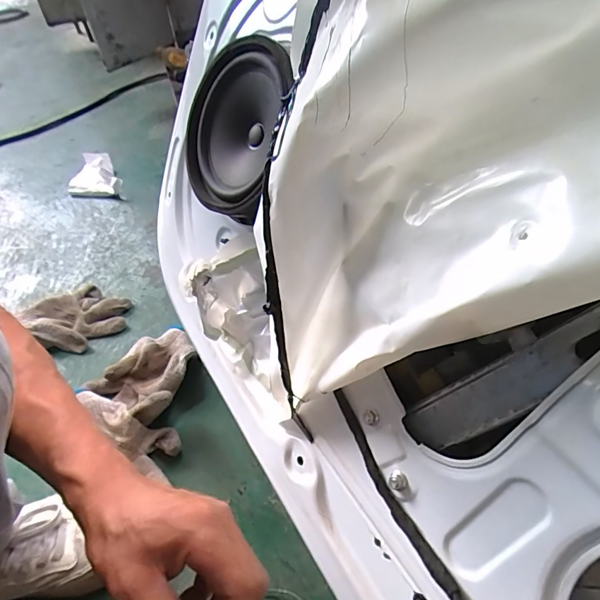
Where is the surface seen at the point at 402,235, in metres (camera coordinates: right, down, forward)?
(0.068, -0.043, 0.282)

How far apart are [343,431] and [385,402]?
2.02 inches

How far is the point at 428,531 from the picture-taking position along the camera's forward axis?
0.984 ft

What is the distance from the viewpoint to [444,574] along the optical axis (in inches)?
11.08

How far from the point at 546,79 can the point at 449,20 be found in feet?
0.198

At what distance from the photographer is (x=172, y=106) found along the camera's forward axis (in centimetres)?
143.3

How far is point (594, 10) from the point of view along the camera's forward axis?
204mm

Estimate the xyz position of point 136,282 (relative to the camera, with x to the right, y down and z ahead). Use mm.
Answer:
(-309, -34, 799)

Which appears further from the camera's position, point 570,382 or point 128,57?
point 128,57

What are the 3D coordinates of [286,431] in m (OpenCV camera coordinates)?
(-0.012, 0.123, 0.395)

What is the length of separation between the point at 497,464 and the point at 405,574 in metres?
0.114

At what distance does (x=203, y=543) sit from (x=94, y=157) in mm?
1123

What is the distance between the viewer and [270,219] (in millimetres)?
315

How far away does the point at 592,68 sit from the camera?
21.1 centimetres

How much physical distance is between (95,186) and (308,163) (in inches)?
37.28

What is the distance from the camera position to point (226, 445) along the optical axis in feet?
1.831

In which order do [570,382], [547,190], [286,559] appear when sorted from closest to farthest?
[547,190]
[570,382]
[286,559]

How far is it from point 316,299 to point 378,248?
0.061 metres

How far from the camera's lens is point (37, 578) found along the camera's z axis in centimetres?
41.9

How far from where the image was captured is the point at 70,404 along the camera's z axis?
1.103ft

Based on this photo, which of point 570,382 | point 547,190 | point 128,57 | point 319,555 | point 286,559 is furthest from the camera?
point 128,57

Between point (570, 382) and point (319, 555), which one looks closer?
point (570, 382)

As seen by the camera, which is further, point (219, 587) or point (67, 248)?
point (67, 248)
